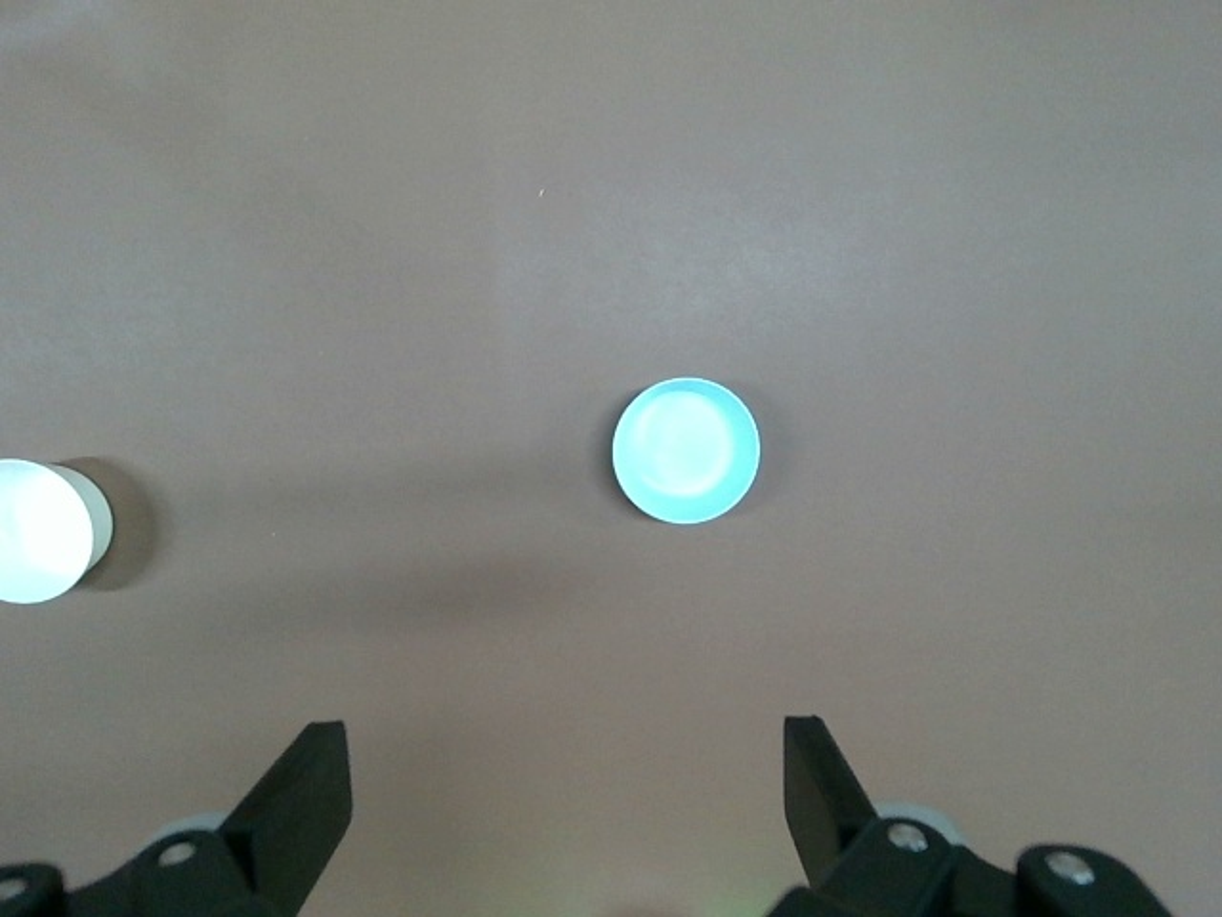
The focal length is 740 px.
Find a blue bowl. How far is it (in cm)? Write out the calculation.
Pixel: (684, 447)
Endpoints: (613, 450), (758, 450)
Apparent span = 758 - 613 = 145 px
Physical span ≈ 12.2 cm
Distance from the camera = focal length · physical span / apparent span = 740 · 12.2 / 145 = 62.3 cm
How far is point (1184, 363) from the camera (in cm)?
63.7
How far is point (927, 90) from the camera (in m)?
0.601
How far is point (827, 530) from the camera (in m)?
0.656
